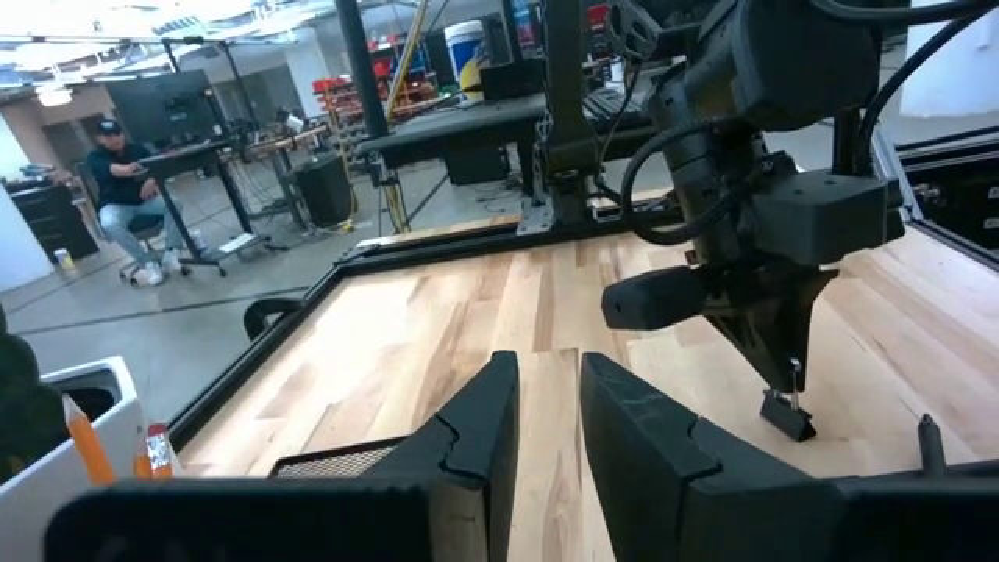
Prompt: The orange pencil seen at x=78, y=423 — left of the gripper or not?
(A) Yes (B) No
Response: A

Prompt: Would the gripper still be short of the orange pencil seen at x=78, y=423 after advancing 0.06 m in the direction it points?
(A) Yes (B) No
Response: A

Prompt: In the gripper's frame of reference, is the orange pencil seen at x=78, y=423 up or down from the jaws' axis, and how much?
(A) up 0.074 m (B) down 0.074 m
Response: B

